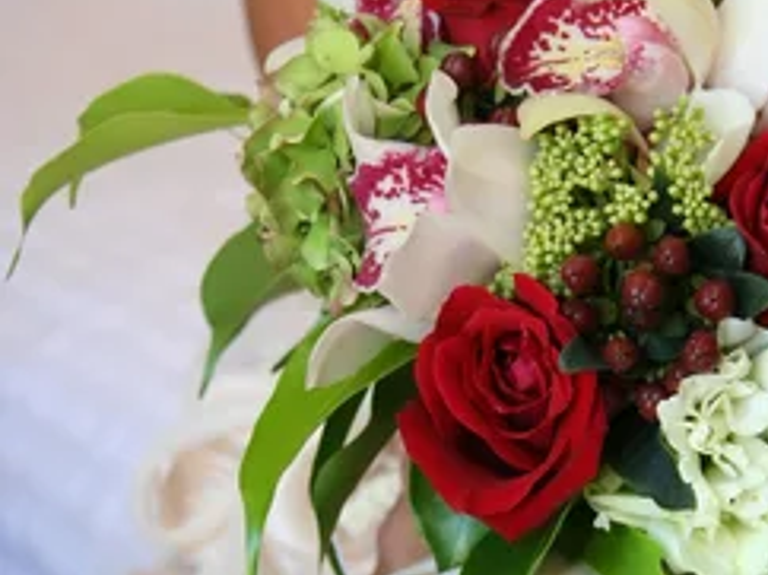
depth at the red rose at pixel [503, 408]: 79.7 centimeters.
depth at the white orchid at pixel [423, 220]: 81.2 centimeters.
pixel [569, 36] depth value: 82.3 centimeters.
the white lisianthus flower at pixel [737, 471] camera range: 79.8 centimeters.
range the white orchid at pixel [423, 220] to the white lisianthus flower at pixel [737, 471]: 10.6 centimeters.
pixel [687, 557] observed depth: 80.7 centimeters.
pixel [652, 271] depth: 80.7 centimeters.
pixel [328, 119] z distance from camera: 85.4 centimeters.
